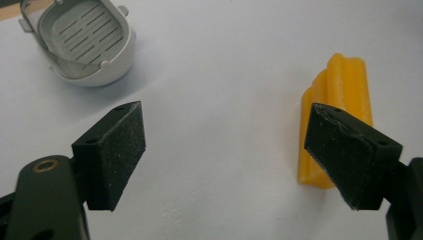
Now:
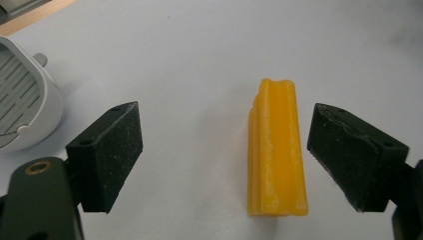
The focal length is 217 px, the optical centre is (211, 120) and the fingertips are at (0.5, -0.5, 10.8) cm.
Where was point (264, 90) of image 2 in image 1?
[335, 64]
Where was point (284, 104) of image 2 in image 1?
[355, 78]
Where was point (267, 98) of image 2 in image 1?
[339, 70]
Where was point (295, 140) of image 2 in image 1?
[366, 116]
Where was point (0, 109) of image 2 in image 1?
[80, 49]
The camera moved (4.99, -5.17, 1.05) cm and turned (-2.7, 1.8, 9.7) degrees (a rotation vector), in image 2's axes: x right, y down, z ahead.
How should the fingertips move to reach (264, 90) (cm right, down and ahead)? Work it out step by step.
Match in image 1: (335, 64)
Lens distortion: small
With the camera's turn undone = (335, 64) rotated by (2.7, -1.8, -9.7) degrees = (316, 34)
Parallax in y = 34 − 90 = -56 px
Pixels from centre = 34 − 120 = -86 px
Depth = (focal length × move down − pixels from centre × move ahead) ÷ parallax = (217 × (-5.17) − (-86) × 1.05) ÷ (-56) = (-1121.89 − (-90.3)) ÷ (-56) = -1031.59 ÷ (-56) = 18.4 cm
Right of the camera = (x − centre x) × depth ÷ focal length = (264 − 211) × 18.4 ÷ 217 = 4.5 cm
Down from the camera = (y − centre y) × depth ÷ focal length = (90 − 120) × 18.4 ÷ 217 = -2.5 cm
From the fingertips = (right, down, depth) − fingertips = (4.5, -2.5, 18.4) − (0.5, -0.5, 10.8) = (4.0, -2.0, 7.6) cm
If I closed now, would that point be between the fingertips? no
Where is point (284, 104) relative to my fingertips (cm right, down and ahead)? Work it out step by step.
Match in image 1: (355, 78)
Lens distortion: small
With the camera's turn undone = (355, 78) rotated by (2.7, -1.8, -9.7) degrees = (337, 45)
Parallax in y = 45 − 104 = -59 px
Pixels from centre = 45 − 120 = -75 px
Depth = (focal length × move down − pixels from centre × move ahead) ÷ parallax = (217 × (-5.17) − (-75) × 1.05) ÷ (-59) = (-1121.89 − (-78.75)) ÷ (-59) = -1043.14 ÷ (-59) = 17.7 cm
Right of the camera = (x − centre x) × depth ÷ focal length = (284 − 211) × 17.7 ÷ 217 = 6.0 cm
Down from the camera = (y − centre y) × depth ÷ focal length = (104 − 120) × 17.7 ÷ 217 = -1.3 cm
From the fingertips = (right, down, depth) − fingertips = (6.0, -1.3, 17.7) − (0.5, -0.5, 10.8) = (5.5, -0.8, 6.9) cm
If I closed now, would that point be between the fingertips? no
